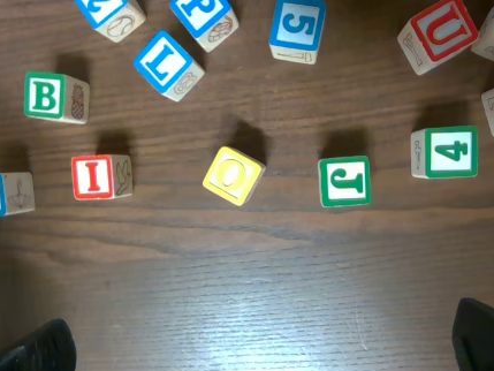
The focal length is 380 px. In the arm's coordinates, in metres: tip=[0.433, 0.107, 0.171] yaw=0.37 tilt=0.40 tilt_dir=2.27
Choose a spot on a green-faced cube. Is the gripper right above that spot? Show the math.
Green-faced cube: at (443, 145)
Spot straight below the gripper: (286, 241)
Error right in the picture ≈ 0.095 m
Error up in the picture ≈ 0.065 m
Picture right, in the arm's axes = (cos(yaw), sin(yaw)) = (cos(0.37), sin(0.37)) = (0.932, 0.362)
Picture up, in the arm's axes = (-sin(yaw), cos(yaw)) = (-0.362, 0.932)
Move = error right · picture right + error up · picture up = 0.095 · (0.932, 0.362) + 0.065 · (-0.362, 0.932) = (0.065, 0.095) m
New position = tip + move = (0.433, 0.107) + (0.065, 0.095) = (0.498, 0.202) m
Length of the move = √(0.065² + 0.095²) = 0.115 m
Lined up (within 0.02 m)? 0.115 ≥ 0.02, so no
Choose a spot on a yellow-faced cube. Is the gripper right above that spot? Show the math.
Yellow-faced cube: at (236, 171)
Spot straight below the gripper: (286, 241)
Error right in the picture ≈ -0.030 m
Error up in the picture ≈ 0.049 m
Picture right, in the arm's axes = (cos(yaw), sin(yaw)) = (cos(0.37), sin(0.37)) = (0.932, 0.362)
Picture up, in the arm's axes = (-sin(yaw), cos(yaw)) = (-0.362, 0.932)
Move = error right · picture right + error up · picture up = -0.030 · (0.932, 0.362) + 0.049 · (-0.362, 0.932) = (-0.046, 0.035) m
New position = tip + move = (0.433, 0.107) + (-0.046, 0.035) = (0.387, 0.142) m
Length of the move = √((-0.046)² + 0.035²) = 0.058 m
Lined up (within 0.02 m)? 0.058 ≥ 0.02, so no
